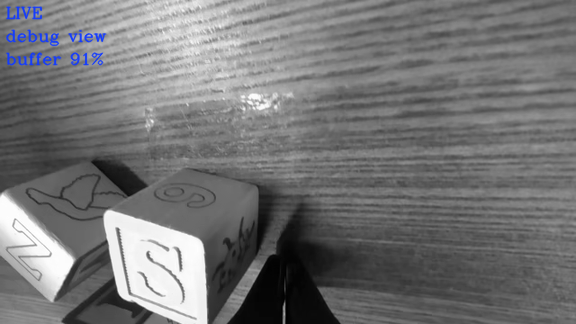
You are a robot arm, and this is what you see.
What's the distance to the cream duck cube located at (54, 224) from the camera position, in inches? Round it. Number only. 3
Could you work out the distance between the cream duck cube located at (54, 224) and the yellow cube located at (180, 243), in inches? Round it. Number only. 2
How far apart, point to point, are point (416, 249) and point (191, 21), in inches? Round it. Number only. 3
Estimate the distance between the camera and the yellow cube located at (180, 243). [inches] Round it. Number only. 3
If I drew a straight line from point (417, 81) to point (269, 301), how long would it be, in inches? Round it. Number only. 2
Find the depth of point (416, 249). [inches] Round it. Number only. 3
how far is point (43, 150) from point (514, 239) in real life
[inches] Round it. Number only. 6
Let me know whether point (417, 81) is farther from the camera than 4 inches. no
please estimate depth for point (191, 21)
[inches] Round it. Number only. 3
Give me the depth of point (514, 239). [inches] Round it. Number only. 3
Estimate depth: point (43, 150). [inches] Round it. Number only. 5
